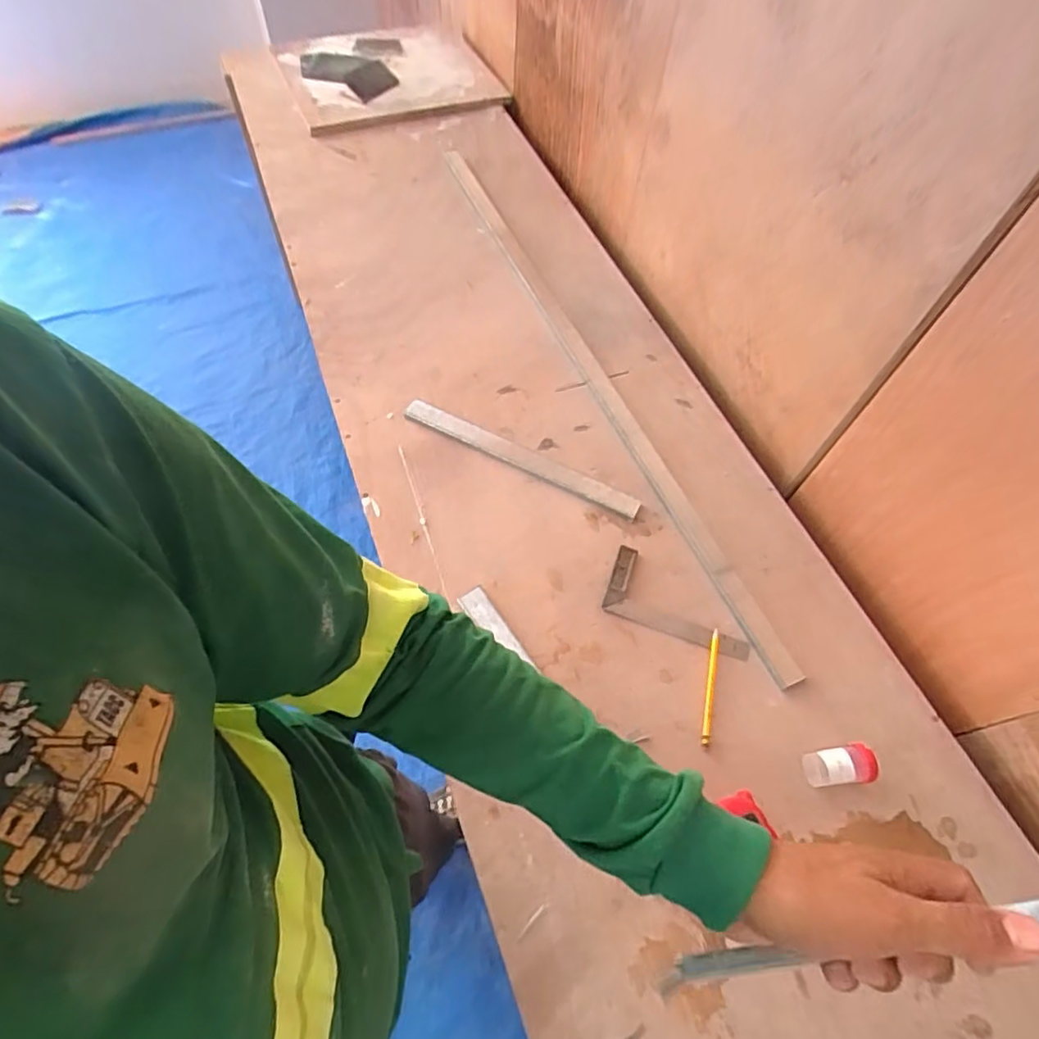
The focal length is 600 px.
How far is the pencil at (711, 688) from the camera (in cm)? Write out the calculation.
Opposite edges: (715, 629), (704, 748)
True size parallel to the image plane ~ 15.0 cm
Size in the image = sqrt((715 - 704)**2 + (748 - 629)**2) = 120 px
Distance from the camera = focal length * true size / size in the image = 600 * 15.0 / 120 = 75.0 cm
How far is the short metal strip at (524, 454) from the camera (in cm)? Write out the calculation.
Opposite edges: (407, 406), (639, 511)
True size parallel to the image plane ~ 38.9 cm
Size in the image = sqrt((639 - 407)**2 + (511 - 406)**2) = 255 px
Distance from the camera = focal length * true size / size in the image = 600 * 38.9 / 255 = 91.5 cm
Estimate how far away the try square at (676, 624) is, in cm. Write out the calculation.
Opposite edges: (605, 591), (749, 647)
True size parallel to the image plane ~ 20.8 cm
Size in the image = sqrt((749 - 605)**2 + (647 - 591)**2) = 155 px
Distance from the camera = focal length * true size / size in the image = 600 * 20.8 / 155 = 80.5 cm
